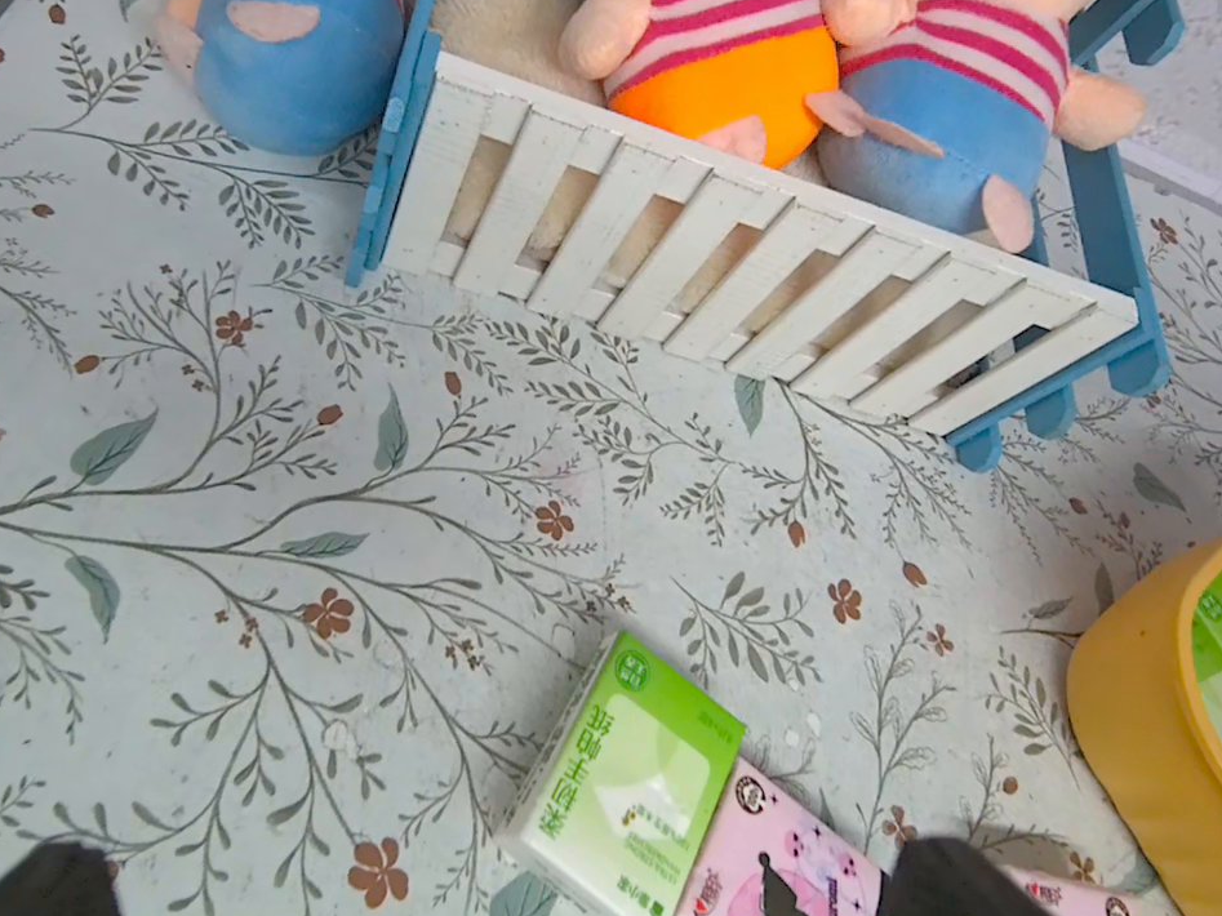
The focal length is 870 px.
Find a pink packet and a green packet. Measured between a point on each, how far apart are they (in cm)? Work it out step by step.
Pink packet: pixel (786, 894), depth ≈ 27.6 cm
Green packet: pixel (623, 792), depth ≈ 26.4 cm
Difference in the image plane ≈ 6.4 cm
Depth difference = 27.6 - 26.4 = 1.2 cm
Straight-line distance = √(difference in the image plane² + depth difference²) = √(6.4² + 1.2²) = 6.5 cm
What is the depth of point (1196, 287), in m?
0.49
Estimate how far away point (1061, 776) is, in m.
0.34
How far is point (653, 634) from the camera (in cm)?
31.8
